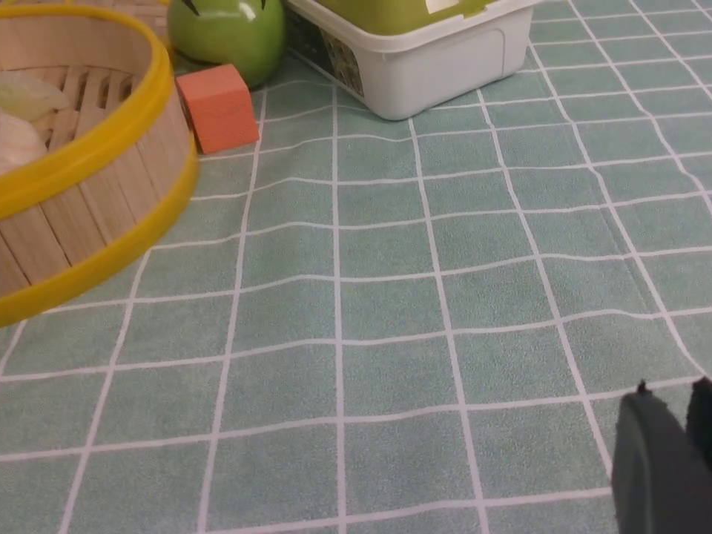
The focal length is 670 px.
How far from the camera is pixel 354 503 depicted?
0.234 meters

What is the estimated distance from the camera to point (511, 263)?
0.317 meters

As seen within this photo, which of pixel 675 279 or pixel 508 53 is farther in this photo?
pixel 508 53

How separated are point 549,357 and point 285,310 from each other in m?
0.119

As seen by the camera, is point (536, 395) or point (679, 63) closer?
point (536, 395)

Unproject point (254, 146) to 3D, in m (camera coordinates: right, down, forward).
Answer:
(-0.062, -0.074, 0.421)

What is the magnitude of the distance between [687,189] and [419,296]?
0.161m

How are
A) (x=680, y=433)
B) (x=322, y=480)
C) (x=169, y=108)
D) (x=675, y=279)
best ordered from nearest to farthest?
(x=680, y=433) → (x=322, y=480) → (x=675, y=279) → (x=169, y=108)

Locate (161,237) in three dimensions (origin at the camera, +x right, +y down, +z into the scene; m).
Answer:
(-0.101, -0.015, 0.360)

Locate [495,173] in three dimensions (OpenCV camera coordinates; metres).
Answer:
(0.078, -0.052, 0.373)

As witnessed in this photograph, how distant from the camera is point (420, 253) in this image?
32.9 cm

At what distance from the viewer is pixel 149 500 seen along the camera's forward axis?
0.246 metres

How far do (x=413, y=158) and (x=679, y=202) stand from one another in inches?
5.80

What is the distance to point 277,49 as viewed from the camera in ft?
1.490

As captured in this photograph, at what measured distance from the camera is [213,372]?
28.7 centimetres

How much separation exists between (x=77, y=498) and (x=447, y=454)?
0.134 metres

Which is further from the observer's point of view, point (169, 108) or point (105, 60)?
point (105, 60)

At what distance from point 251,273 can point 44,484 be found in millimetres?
125

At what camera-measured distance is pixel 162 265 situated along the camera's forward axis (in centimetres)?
34.4

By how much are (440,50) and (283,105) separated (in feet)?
0.370

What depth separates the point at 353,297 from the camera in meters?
0.311

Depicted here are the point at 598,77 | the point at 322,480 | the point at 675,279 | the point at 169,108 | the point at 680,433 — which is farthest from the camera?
the point at 598,77

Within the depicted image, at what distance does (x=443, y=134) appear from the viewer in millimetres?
410
